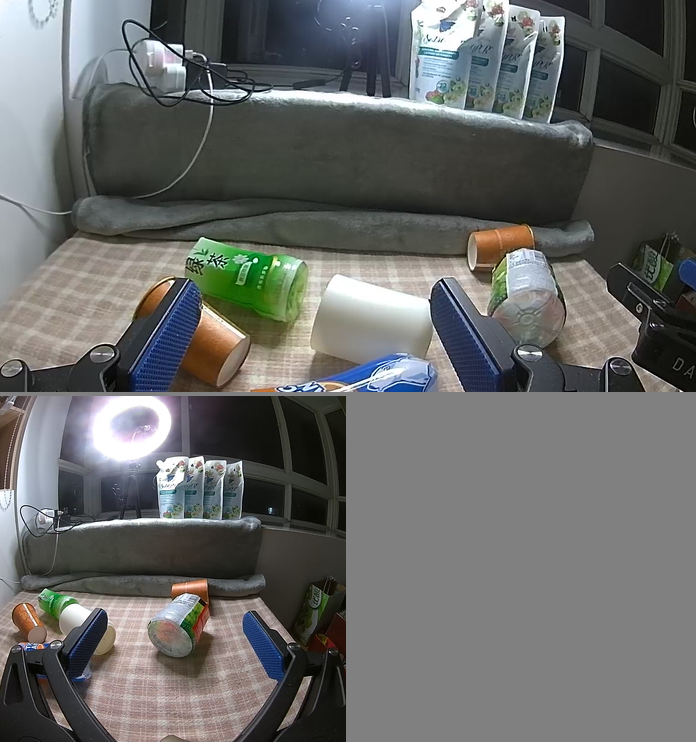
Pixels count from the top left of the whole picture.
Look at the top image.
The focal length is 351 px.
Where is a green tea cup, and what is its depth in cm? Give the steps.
Pixel: (249, 277)
Edge pixels: (238, 305), (251, 250)
Span in pixels = √((251 - 238)² + (305 - 250)²) = 57 px
True span ≈ 5.5 cm
Distance from the camera = focal length × true span / span in pixels = 351 × 5.5 / 57 = 33.9 cm
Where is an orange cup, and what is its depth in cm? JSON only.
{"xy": [209, 340], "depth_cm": 23.5}
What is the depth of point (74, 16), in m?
0.404
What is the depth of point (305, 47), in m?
1.177
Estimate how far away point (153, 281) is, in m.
0.362
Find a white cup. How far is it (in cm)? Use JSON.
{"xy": [372, 322], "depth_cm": 25.8}
